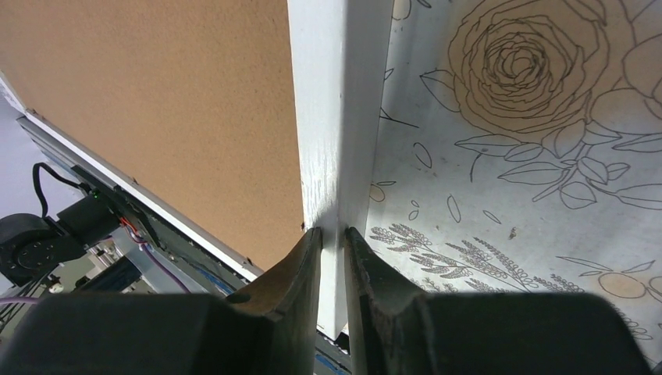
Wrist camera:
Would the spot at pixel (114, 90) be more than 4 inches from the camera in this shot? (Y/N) Y
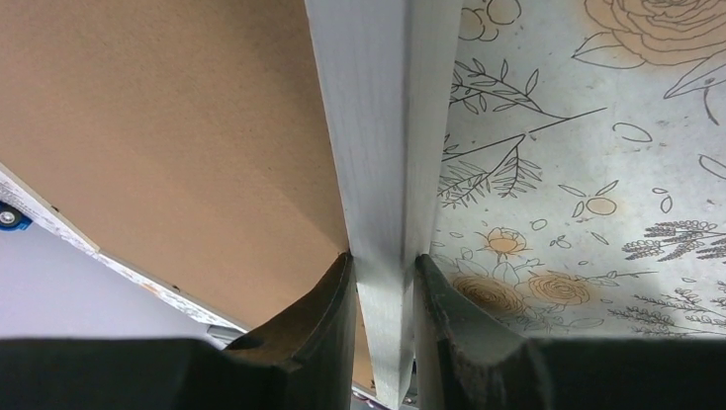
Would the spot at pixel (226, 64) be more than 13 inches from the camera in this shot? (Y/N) N
